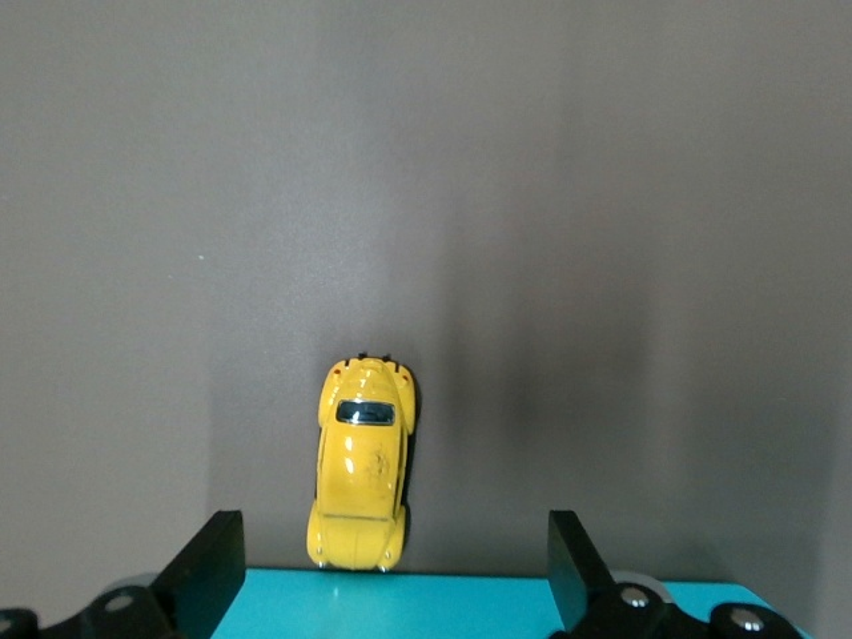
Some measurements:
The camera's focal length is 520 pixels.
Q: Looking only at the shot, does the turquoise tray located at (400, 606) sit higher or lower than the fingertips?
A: lower
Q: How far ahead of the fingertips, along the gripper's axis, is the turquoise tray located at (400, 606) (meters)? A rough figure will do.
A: 0.07
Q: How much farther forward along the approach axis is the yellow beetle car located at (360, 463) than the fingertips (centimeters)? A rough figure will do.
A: 7
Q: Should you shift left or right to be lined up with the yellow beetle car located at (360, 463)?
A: left
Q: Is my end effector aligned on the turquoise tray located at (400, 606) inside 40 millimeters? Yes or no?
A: no
